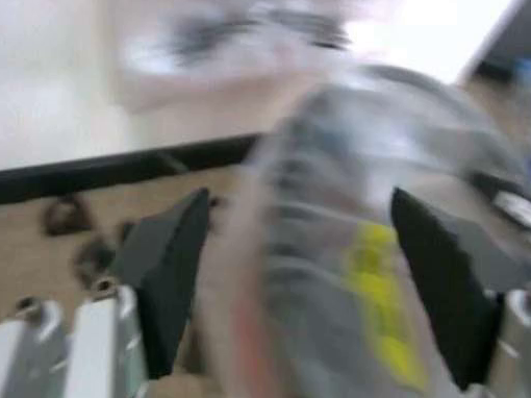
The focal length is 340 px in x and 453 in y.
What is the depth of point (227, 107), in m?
0.520
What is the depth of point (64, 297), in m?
0.447
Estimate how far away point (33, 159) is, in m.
0.440
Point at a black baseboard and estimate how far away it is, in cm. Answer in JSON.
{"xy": [6, 187], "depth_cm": 44.9}
